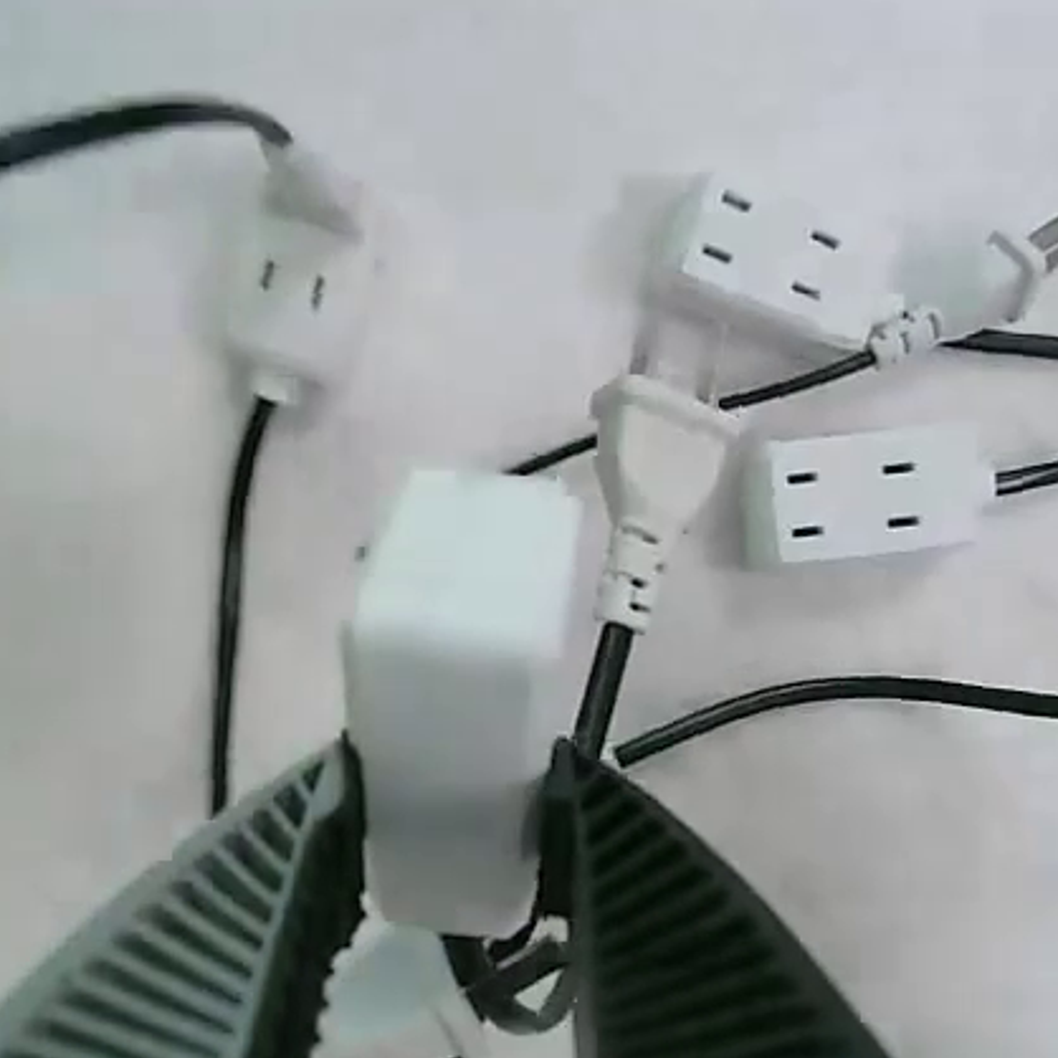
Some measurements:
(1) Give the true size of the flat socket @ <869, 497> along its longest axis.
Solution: 61 mm
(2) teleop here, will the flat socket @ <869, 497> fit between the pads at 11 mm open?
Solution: no
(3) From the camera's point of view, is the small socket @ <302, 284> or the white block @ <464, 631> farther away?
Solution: the small socket
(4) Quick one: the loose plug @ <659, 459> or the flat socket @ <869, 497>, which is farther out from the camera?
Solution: the flat socket
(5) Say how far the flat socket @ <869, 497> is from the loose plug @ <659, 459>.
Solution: 86 mm
